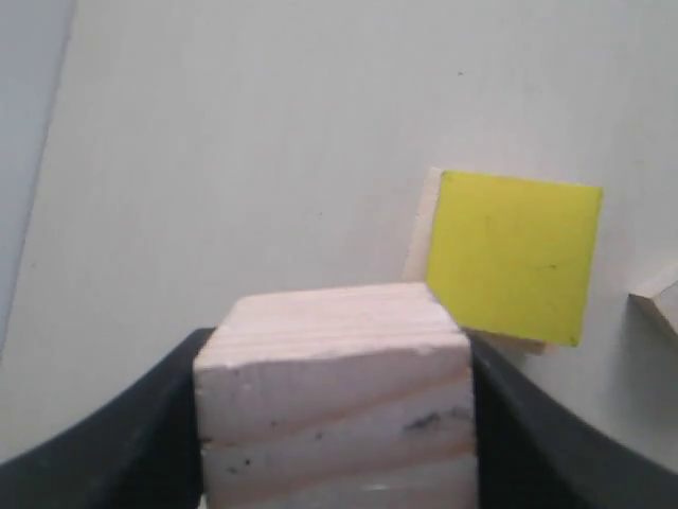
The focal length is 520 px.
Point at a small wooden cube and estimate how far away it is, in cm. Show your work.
Location: (335, 392)
Edge pixels: (197, 407), (472, 393)
Size in the image = √((472 - 197)² + (407 - 393)²) = 275 px
Actual size ≈ 4.7 cm
Depth = focal length · actual size / size in the image = 520 · 4.7 / 275 = 8.9 cm
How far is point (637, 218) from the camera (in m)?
0.320
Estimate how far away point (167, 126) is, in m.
0.402
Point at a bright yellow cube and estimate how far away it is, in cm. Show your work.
Location: (514, 239)
Edge pixels: (499, 333), (522, 180)
Size in the image = √((522 - 499)² + (333 - 180)²) = 155 px
Actual size ≈ 6.0 cm
Depth = focal length · actual size / size in the image = 520 · 6.0 / 155 = 20.1 cm
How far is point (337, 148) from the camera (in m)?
0.368
